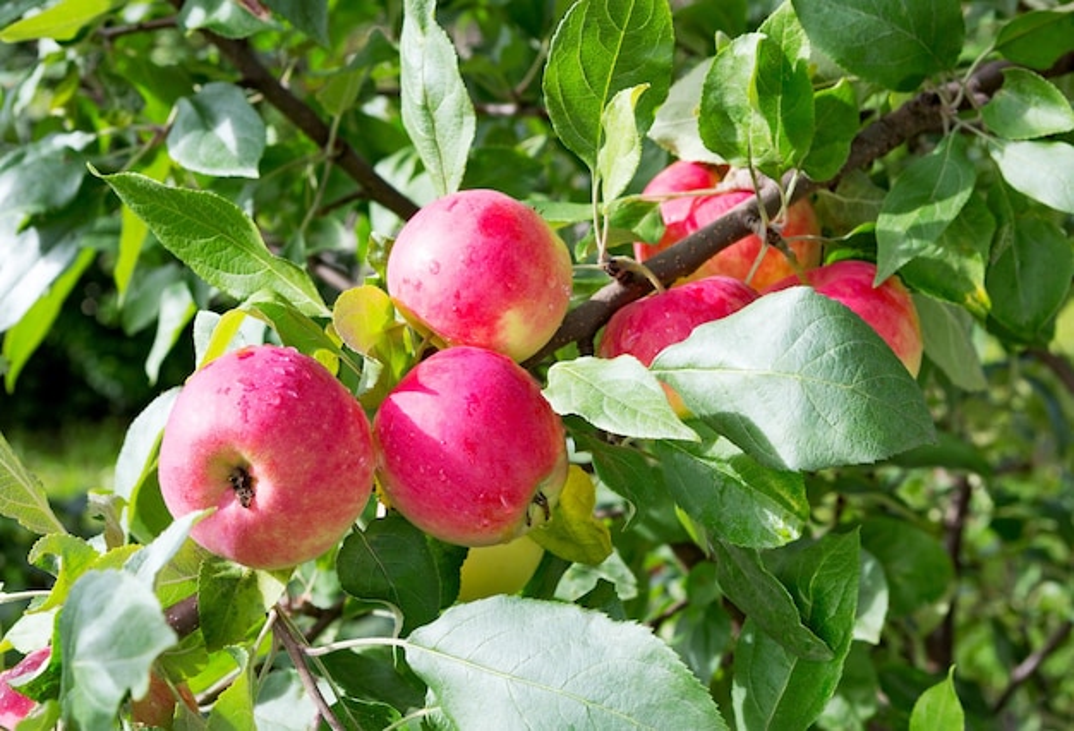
- Could you estimate how far the green leaf at x=798, y=383 is from the camera? A rough figure will do. Answer in a sentence.
- From the lens, the green leaf at x=798, y=383 is about 0.60 meters away.
- Could you estimate how far the apple at x=266, y=457 is from the camera? A rough figure will do. Answer in a sentence.
- From the lens, the apple at x=266, y=457 is about 0.59 meters away.
- Could you estimate how far pixel x=355, y=313 is from the camera? A rough figure will do. Answer in a sentence.
- From the lens, pixel x=355, y=313 is about 0.64 meters away.
- Could you estimate how far pixel x=452, y=211 is from the camera? A rough figure will do. Answer in a sentence.
- From the lens, pixel x=452, y=211 is about 0.65 meters away.
- Could you estimate how far pixel x=786, y=165 is from the camera? A rough figure will do. Answer in a sentence.
- From the lens, pixel x=786, y=165 is about 0.69 meters away.
- Could you estimate how far pixel x=385, y=318 is from the camera? A rough figure will do. Answer in a sentence.
- From the lens, pixel x=385, y=318 is about 0.65 meters away.
- Estimate the distance that separates the green leaf at x=798, y=383 and the apple at x=266, y=457. A rough figure will do. Answer in a sentence.
- Going straight from the green leaf at x=798, y=383 to the apple at x=266, y=457 covers 0.17 meters.
- need distance pixel x=355, y=313 to pixel x=786, y=165
A rough figure will do. Answer in a sentence.
- Pixel x=786, y=165 lies at a distance from pixel x=355, y=313 of about 0.16 meters.
